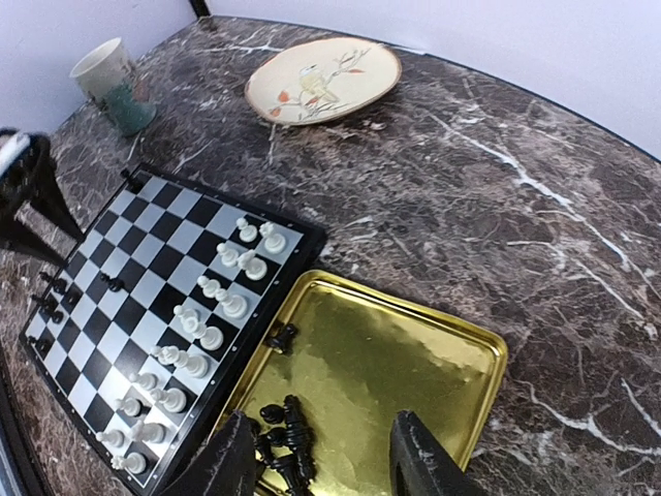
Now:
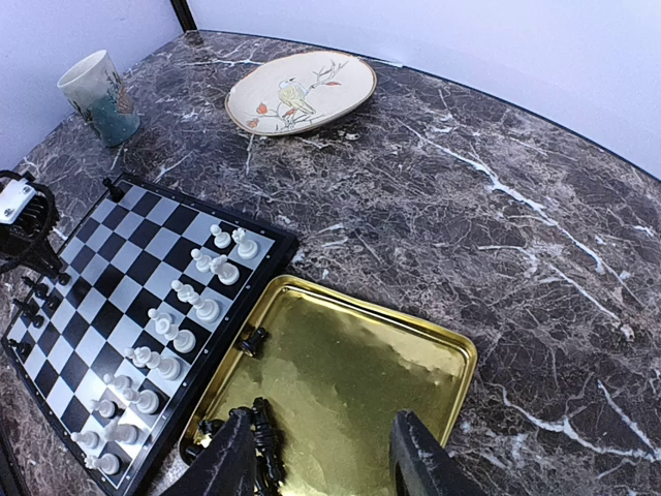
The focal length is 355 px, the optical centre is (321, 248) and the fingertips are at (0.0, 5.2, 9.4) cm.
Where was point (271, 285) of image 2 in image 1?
[300, 281]
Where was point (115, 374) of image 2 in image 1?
[139, 372]
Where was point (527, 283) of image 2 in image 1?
[555, 280]
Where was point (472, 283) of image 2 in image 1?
[502, 279]
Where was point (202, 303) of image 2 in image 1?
[230, 300]
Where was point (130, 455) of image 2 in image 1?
[157, 454]
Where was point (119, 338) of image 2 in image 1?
[143, 335]
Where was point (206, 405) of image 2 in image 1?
[234, 403]
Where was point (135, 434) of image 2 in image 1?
[162, 433]
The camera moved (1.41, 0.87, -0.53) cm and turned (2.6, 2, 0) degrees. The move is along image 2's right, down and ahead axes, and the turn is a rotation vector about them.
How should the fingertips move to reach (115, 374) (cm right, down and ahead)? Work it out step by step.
Match in image 1: (139, 372)
Lens distortion: too large to triangulate
Depth by eye: about 26.1 cm
Right of the camera: about -18.0 cm
Down from the camera: about 11.0 cm
Offset = (right, down, depth) - fingertips = (-18.0, 11.0, 26.1) - (0.0, 5.2, 9.4) = (-18.0, 5.8, 16.7) cm
Between the fingers? no
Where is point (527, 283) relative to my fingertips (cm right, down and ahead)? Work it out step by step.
Match in image 1: (555, 280)
Lens distortion: too large to triangulate
Depth by eye: about 26.1 cm
Right of the camera: about 17.2 cm
Down from the camera: about 2.9 cm
Offset = (right, down, depth) - fingertips = (17.2, 2.9, 26.1) - (0.0, 5.2, 9.4) = (17.2, -2.3, 16.7) cm
Between the fingers? no
